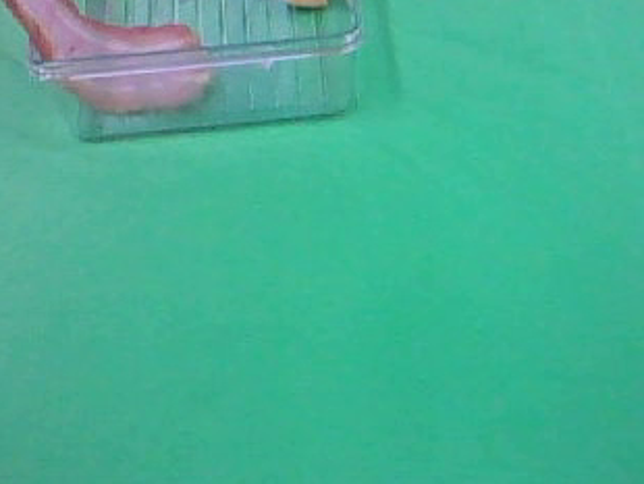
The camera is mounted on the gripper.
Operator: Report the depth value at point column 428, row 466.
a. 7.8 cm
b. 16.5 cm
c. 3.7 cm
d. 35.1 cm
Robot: d
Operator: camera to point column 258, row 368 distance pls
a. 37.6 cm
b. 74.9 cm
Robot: a
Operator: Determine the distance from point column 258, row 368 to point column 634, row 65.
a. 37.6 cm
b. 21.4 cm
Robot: b
